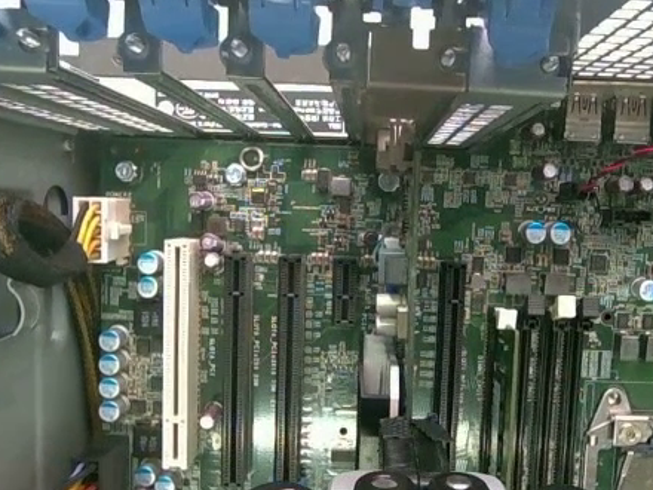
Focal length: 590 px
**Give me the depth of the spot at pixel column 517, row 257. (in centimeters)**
22.0 cm.

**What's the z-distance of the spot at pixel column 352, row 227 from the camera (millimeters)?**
226 mm.

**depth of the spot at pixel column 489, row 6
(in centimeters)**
10.3 cm.

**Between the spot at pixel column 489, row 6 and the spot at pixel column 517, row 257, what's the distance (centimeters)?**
13.4 cm.

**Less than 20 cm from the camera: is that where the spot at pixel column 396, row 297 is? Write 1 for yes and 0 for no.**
1

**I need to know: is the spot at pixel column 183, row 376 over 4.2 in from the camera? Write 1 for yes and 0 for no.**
1

